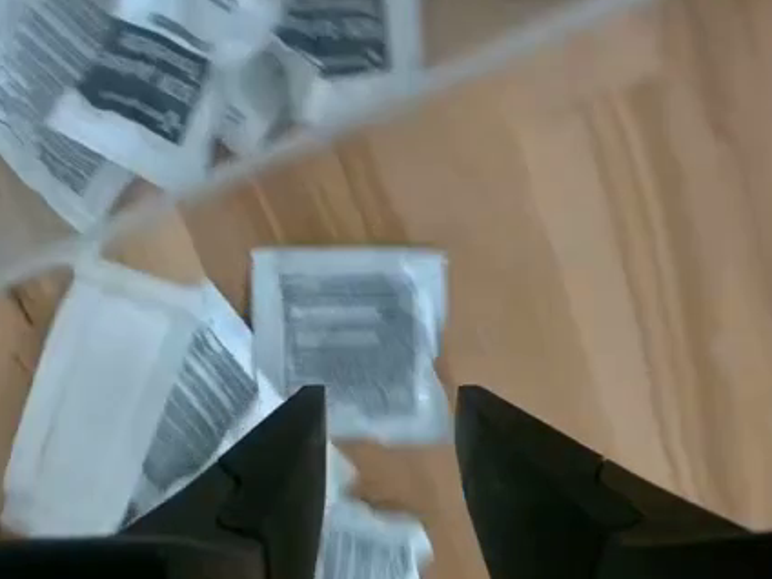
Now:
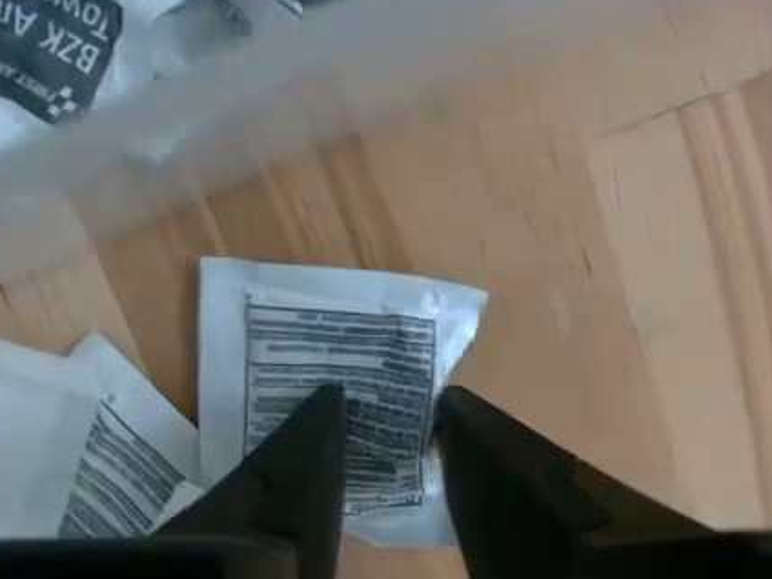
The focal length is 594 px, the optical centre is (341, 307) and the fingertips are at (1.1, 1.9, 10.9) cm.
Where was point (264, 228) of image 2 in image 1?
[300, 204]
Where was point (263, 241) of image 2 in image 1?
[299, 214]
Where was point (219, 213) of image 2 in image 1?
[269, 196]
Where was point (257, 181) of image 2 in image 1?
[294, 168]
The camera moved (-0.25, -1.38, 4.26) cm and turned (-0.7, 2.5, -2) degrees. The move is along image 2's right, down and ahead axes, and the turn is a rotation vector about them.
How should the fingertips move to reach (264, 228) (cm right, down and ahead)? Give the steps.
In image 1: (300, 204)
Lens distortion: small
Corrected for the turn = (300, 204) rotated by (0.7, -2.5, 2) degrees = (278, 194)
Parallax in y = 194 - 228 = -34 px
Pixels from centre = 194 - 307 = -113 px
Depth = (focal length × move down - pixels from centre × move ahead) / parallax = (594 × (-1.38) - (-113) × 4.26) / (-34) = (-819.72 - (-481.38)) / (-34) = -338.34 / (-34) = 10.0 cm
Right of the camera = (x - centre x) × depth / focal length = (264 - 341) × 10.0 / 594 = -1.3 cm
Down from the camera = (y - centre y) × depth / focal length = (228 - 307) × 10.0 / 594 = -1.3 cm
From the fingertips = (right, down, depth) - fingertips = (-1.3, -1.3, 10.0) - (1.1, 1.9, 10.9) = (-2.4, -3.2, -0.9) cm
Between the fingers? no
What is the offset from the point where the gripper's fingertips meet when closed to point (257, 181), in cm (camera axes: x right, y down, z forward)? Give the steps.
In image 1: (294, 168)
Lens distortion: small
Corrected for the turn = (294, 168) rotated by (0.7, -2.5, 2) degrees = (273, 158)
Parallax in y = 158 - 181 = -23 px
Pixels from centre = 158 - 307 = -149 px
Depth = (focal length × move down - pixels from centre × move ahead) / parallax = (594 × (-1.38) - (-149) × 4.26) / (-23) = (-819.72 - (-634.74)) / (-23) = -184.98 / (-23) = 8.0 cm
Right of the camera = (x - centre x) × depth / focal length = (257 - 341) × 8.0 / 594 = -1.1 cm
Down from the camera = (y - centre y) × depth / focal length = (181 - 307) × 8.0 / 594 = -1.7 cm
From the fingertips = (right, down, depth) - fingertips = (-1.1, -1.7, 8.0) - (1.1, 1.9, 10.9) = (-2.2, -3.6, -2.9) cm
Between the fingers? no
